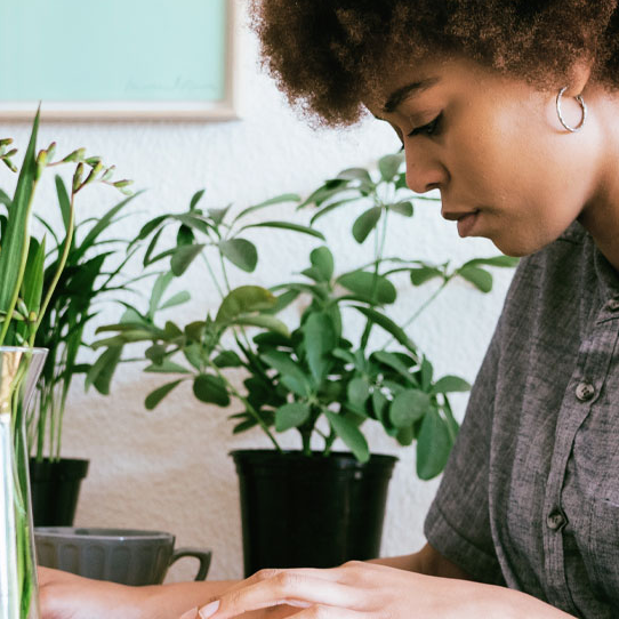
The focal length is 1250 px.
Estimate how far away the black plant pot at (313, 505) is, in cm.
115.6
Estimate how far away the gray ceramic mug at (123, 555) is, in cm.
102.0
